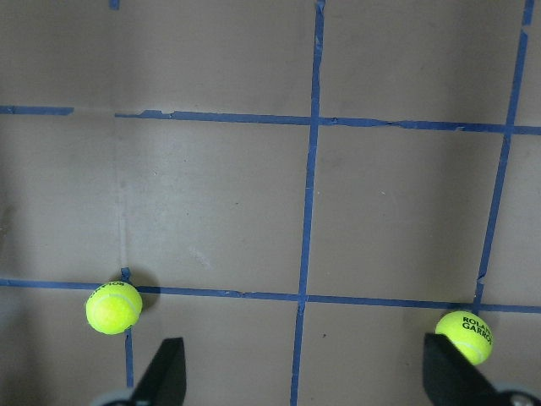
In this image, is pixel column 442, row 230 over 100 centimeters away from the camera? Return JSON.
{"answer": false}
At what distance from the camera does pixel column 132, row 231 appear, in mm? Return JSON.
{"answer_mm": 529}
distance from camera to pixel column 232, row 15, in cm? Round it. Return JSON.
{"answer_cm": 46}
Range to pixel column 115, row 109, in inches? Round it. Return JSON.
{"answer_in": 19}
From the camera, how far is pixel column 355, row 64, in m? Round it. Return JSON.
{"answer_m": 0.47}
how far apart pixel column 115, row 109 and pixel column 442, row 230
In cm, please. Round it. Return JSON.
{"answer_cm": 45}
